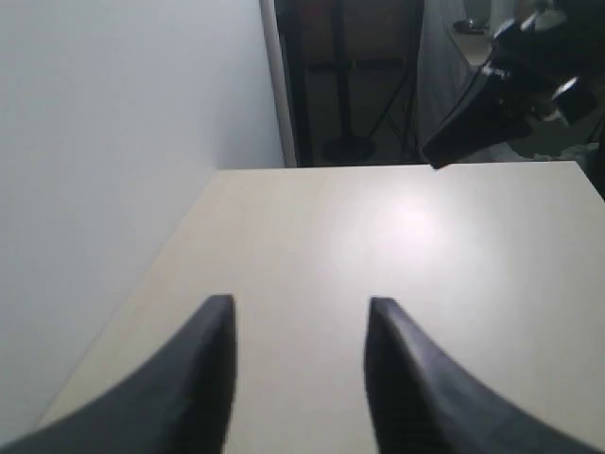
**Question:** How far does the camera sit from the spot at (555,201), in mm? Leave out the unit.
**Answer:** 742

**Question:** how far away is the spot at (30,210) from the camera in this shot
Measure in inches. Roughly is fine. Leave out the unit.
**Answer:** 20

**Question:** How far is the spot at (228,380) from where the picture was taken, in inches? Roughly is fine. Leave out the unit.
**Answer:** 4

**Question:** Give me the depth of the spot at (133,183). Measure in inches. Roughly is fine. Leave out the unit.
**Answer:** 27

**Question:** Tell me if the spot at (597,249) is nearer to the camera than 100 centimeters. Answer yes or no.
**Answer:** Yes

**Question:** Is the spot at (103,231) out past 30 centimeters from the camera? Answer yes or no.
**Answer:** Yes

